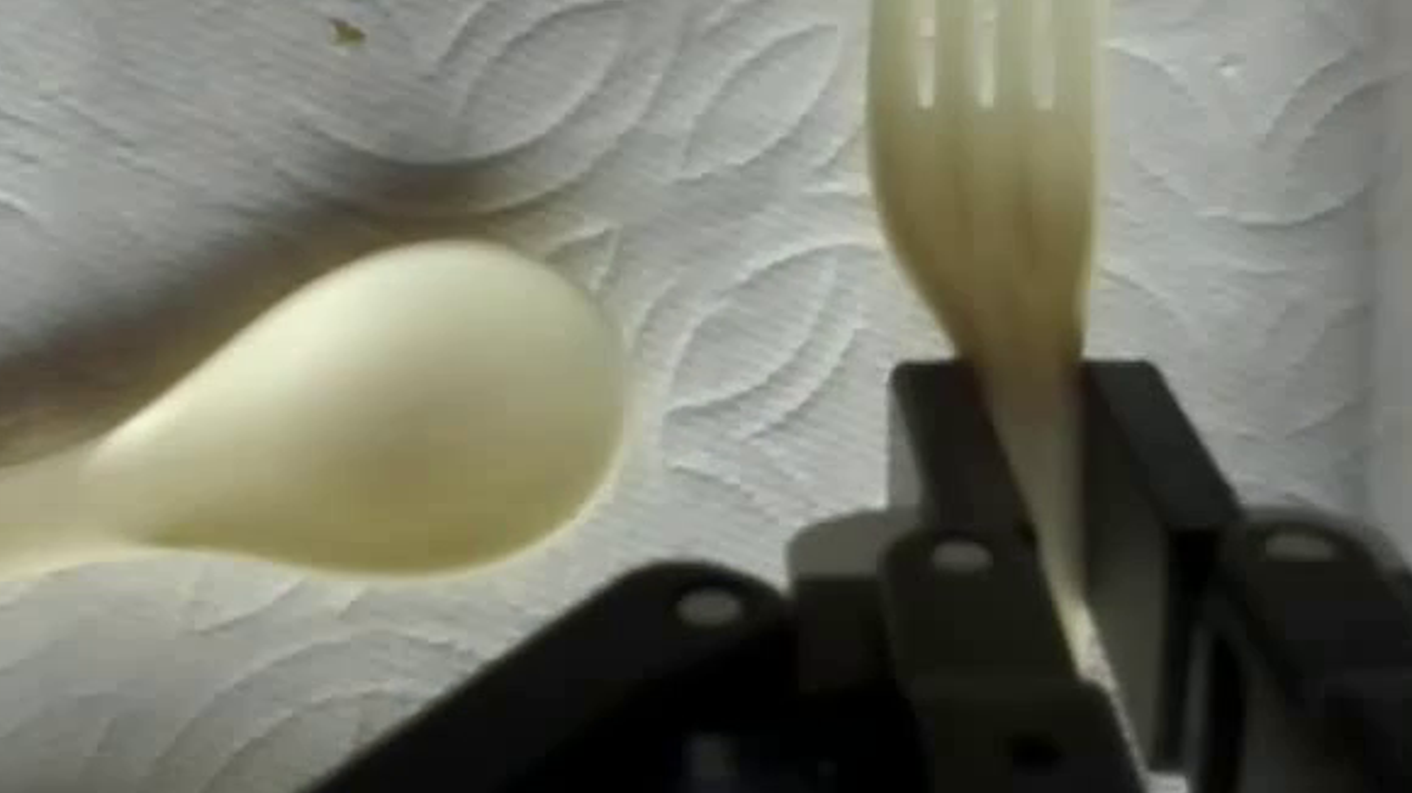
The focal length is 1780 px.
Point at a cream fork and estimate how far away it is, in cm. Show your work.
Position in the image: (987, 10)
Opposite edges: (871, 132), (1099, 146)
Size in the image = √((1099 - 871)² + (146 - 132)²) = 228 px
Actual size ≈ 2.2 cm
Depth = focal length · actual size / size in the image = 1780 · 2.2 / 228 = 17.2 cm
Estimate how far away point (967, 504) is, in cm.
13.8
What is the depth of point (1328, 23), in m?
0.223
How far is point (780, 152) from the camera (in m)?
0.207
